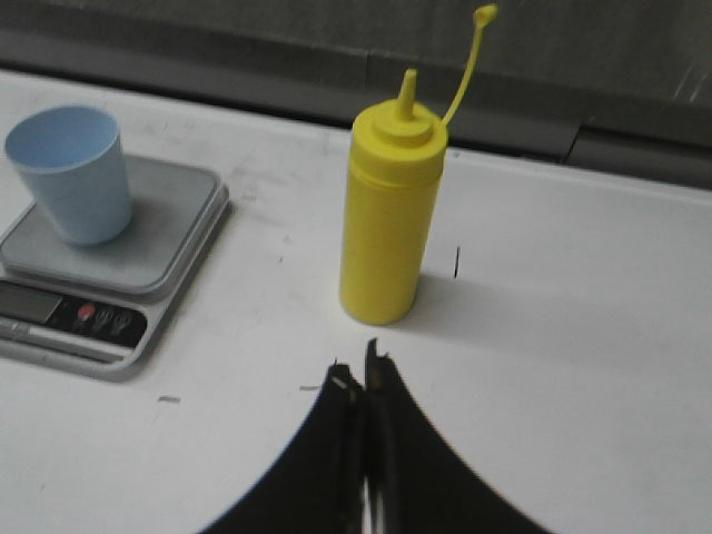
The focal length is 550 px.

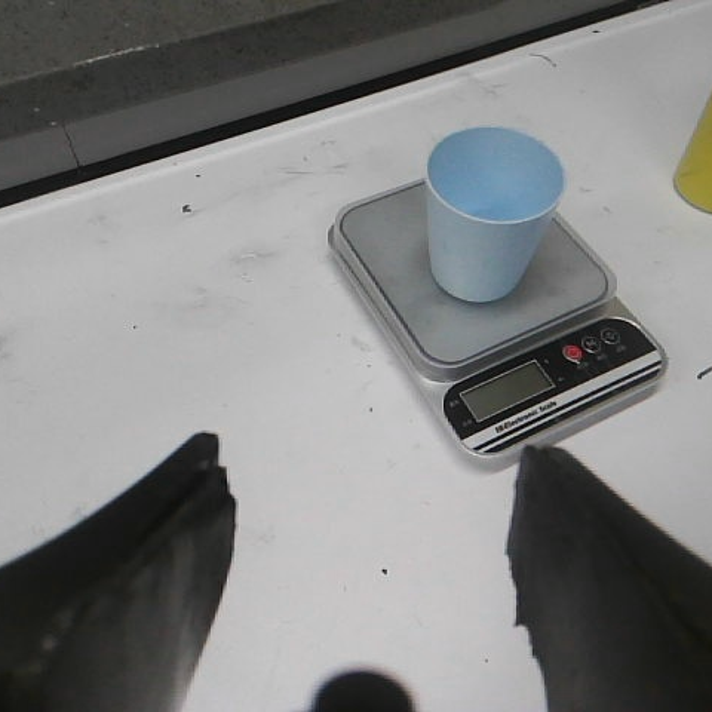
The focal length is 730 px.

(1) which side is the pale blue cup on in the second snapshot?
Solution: right
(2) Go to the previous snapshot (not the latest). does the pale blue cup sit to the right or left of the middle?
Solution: left
